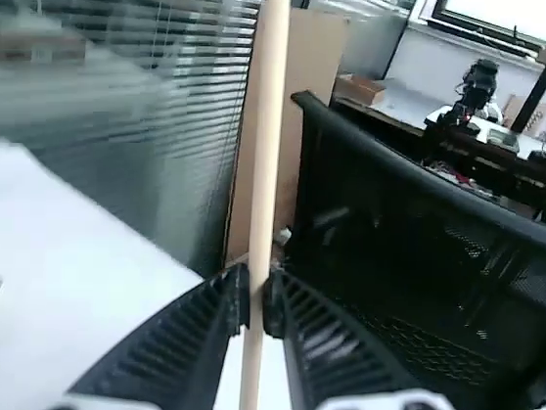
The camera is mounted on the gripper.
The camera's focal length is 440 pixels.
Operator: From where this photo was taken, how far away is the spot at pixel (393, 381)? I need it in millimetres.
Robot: The depth is 85mm.
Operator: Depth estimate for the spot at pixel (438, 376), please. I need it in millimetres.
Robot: I'd estimate 641mm.
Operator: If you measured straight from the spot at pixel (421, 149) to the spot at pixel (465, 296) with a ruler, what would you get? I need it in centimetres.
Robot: Close to 66.1cm.
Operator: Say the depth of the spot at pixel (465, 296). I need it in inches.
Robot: Estimated at 22.2in.
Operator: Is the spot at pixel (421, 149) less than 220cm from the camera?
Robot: Yes.
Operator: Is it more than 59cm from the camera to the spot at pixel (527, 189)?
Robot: Yes.
